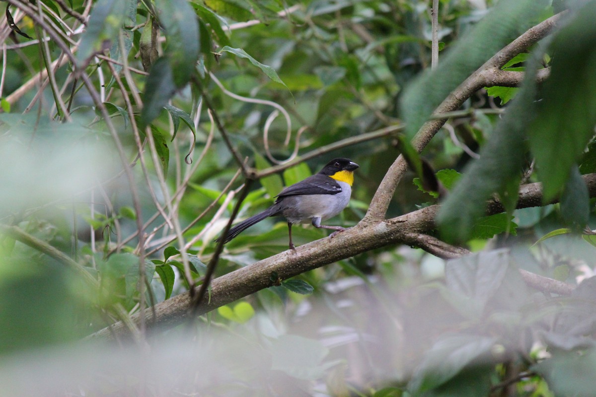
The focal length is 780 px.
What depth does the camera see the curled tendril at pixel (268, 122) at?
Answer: 100.1cm.
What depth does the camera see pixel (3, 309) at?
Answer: 57.9cm.
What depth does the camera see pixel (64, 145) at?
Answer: 62.1cm.
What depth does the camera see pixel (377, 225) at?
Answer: 73.2cm.
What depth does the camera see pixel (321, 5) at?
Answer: 125.0cm.
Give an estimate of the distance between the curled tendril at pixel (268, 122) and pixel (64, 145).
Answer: That's roughly 41.2cm.
